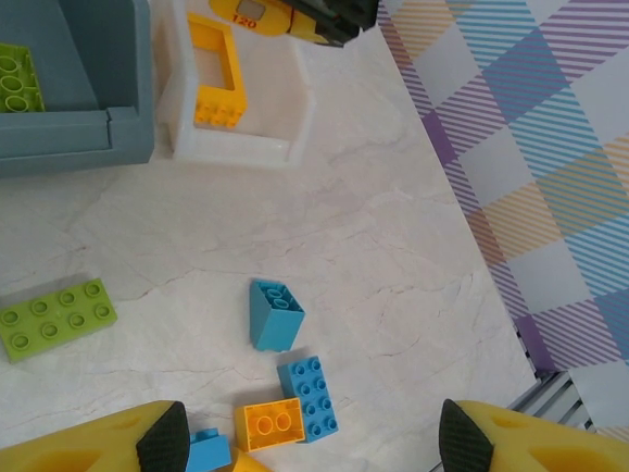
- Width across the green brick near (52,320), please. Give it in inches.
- 1.3 in
